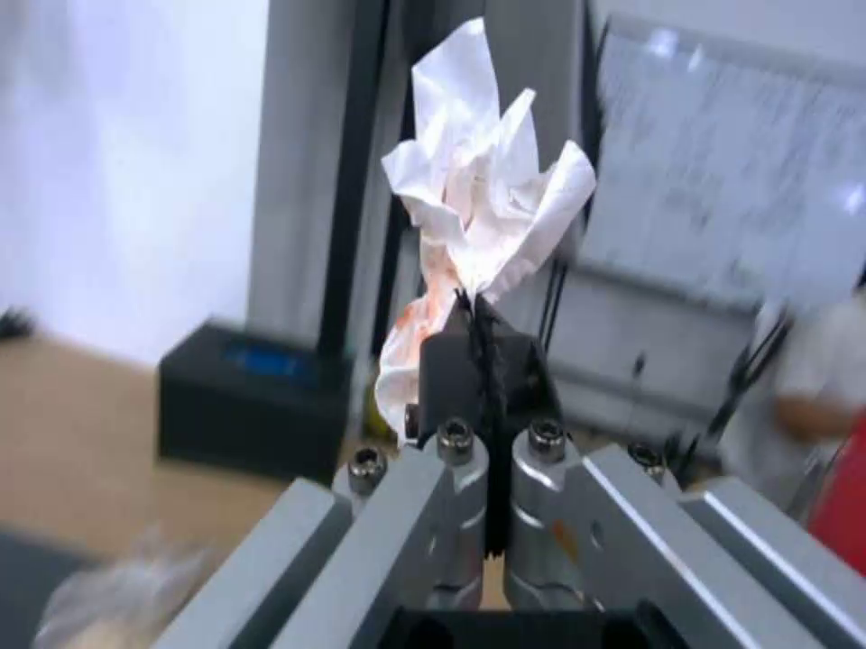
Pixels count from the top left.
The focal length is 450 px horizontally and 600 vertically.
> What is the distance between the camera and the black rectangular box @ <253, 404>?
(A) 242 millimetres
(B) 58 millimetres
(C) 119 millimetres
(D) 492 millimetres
D
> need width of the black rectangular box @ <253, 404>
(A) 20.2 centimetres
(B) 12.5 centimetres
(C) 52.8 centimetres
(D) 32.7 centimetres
A
